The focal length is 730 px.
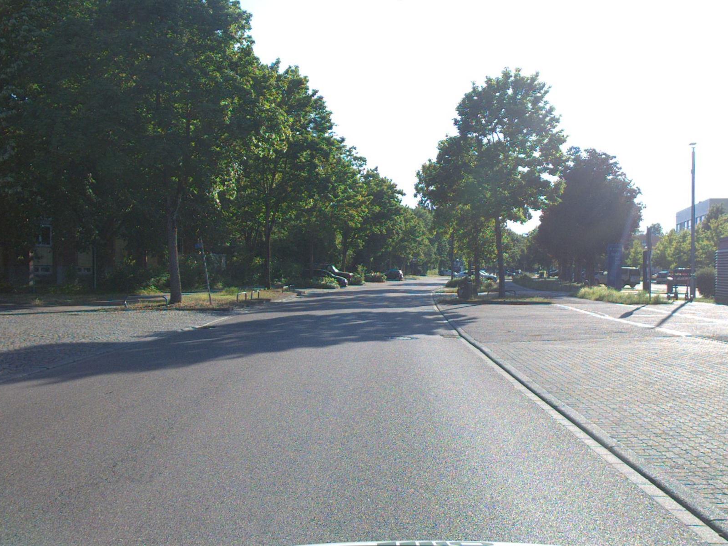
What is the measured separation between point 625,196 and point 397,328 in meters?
43.7

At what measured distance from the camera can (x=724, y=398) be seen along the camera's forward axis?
860 cm

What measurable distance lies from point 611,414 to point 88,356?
9768 millimetres

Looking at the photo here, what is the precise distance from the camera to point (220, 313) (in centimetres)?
2681

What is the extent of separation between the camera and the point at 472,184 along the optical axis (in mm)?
33698

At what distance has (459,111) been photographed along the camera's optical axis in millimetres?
35402

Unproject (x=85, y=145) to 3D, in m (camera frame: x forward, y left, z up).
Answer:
(24.36, 9.07, 3.97)

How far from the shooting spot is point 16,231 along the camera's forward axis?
31906 millimetres

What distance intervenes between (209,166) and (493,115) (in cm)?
1385

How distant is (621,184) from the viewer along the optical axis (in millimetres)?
56594

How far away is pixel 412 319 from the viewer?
24504 mm

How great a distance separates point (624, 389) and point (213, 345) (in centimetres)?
907

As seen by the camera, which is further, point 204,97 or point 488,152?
point 488,152

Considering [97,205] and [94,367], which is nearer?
[94,367]

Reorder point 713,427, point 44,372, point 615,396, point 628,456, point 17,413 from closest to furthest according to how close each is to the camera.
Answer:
point 628,456, point 713,427, point 17,413, point 615,396, point 44,372

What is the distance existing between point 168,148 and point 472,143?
15.2 meters

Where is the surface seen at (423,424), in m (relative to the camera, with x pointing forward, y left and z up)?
(7.43, -0.60, -1.46)

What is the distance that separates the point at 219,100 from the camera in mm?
28556

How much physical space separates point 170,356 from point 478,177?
73.3ft

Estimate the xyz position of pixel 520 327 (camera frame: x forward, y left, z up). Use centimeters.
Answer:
(1976, -425, -140)

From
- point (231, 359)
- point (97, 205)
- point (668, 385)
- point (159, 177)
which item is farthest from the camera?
point (97, 205)

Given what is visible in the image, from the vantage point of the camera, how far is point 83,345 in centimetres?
1527

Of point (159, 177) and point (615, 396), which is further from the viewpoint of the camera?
point (159, 177)
